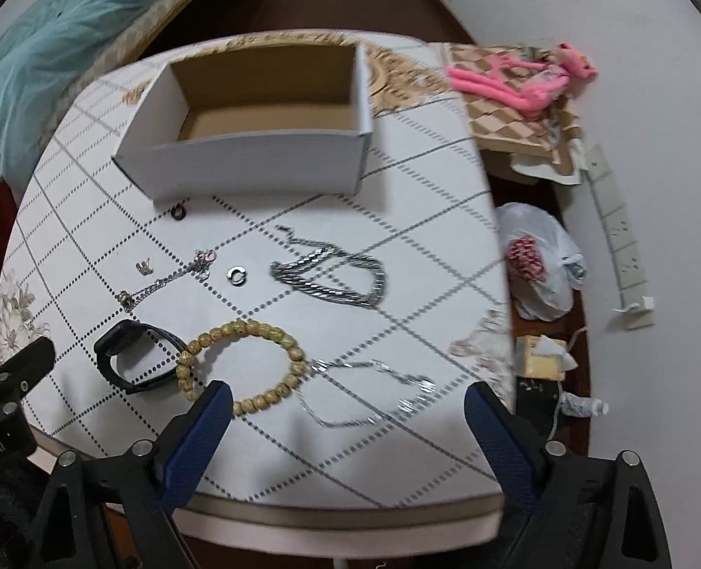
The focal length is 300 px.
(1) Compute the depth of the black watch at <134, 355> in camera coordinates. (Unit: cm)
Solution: The depth is 18.2 cm.
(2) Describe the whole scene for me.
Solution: A gripper hovers over a table with a patterned white cover, where bracelets, small rings and a dark wristband are spread out near an open, empty box. To the right, a pink toy, a plastic bag and other odds and ends sit beside a pale wall. Some blue-green fabric is visible at the upper left.
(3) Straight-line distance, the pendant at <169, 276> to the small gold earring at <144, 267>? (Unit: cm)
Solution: Roughly 2.7 cm in a straight line.
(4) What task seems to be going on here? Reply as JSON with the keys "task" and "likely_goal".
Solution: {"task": "sorting or tidying small accessories", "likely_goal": "possibly putting the accessories into the empty box"}
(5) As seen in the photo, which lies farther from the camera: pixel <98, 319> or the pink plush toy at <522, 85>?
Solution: Looks like the pink plush toy at <522, 85>.
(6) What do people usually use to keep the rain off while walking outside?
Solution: An umbrella
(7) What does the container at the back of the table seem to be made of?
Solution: Cardboard
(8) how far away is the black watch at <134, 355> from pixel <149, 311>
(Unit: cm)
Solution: Somewhere around 3.6 cm.
